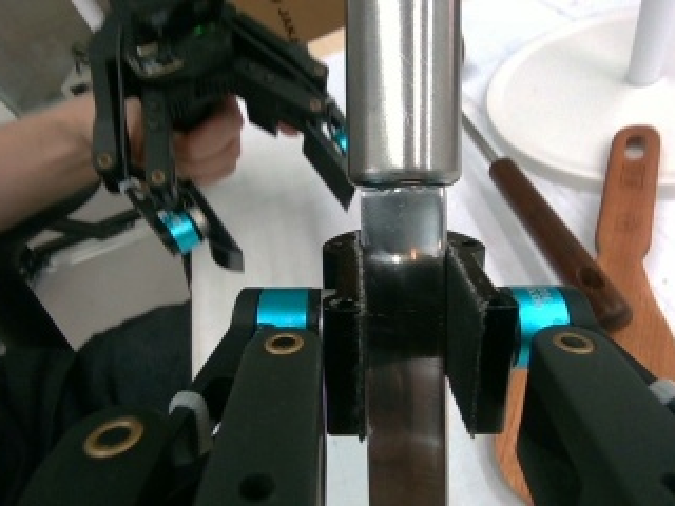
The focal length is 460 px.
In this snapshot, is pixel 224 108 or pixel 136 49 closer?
pixel 136 49

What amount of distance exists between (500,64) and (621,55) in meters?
0.085

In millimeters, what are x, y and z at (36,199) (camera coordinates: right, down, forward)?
(-233, -42, 360)

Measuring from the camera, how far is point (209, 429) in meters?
0.068

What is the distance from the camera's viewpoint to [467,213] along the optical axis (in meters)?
0.288

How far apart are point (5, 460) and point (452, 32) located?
36.5 centimetres

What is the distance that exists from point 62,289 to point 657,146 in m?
1.633

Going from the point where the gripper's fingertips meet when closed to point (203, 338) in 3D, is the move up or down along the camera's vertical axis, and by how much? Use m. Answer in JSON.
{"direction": "down", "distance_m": 0.046}

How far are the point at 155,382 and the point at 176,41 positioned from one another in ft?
0.905

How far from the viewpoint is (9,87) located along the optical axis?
2.487 metres

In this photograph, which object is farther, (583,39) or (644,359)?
(583,39)

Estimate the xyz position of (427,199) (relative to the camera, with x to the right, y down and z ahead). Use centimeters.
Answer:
(1.8, -1.1, 9.0)

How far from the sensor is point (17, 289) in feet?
1.612

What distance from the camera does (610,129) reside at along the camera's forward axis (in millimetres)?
282

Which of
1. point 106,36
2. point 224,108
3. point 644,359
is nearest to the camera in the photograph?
point 644,359

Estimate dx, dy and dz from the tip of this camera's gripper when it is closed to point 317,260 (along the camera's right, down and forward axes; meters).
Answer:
(-0.025, -0.003, 0.191)

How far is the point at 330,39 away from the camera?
0.567 metres

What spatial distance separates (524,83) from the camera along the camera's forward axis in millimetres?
339

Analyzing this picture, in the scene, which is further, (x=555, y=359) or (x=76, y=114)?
(x=76, y=114)

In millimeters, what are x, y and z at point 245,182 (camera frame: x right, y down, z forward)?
(-77, -59, 387)

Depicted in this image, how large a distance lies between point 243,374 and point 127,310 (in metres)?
1.397

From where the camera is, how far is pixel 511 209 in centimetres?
27.9

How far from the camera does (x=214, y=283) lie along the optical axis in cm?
32.0

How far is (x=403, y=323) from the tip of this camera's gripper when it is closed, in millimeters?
22

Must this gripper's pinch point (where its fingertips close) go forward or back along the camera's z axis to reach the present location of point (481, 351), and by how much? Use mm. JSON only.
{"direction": "back", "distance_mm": 36}

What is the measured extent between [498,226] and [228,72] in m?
0.174

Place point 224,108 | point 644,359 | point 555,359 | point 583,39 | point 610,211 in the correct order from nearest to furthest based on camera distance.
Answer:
1. point 555,359
2. point 644,359
3. point 610,211
4. point 224,108
5. point 583,39
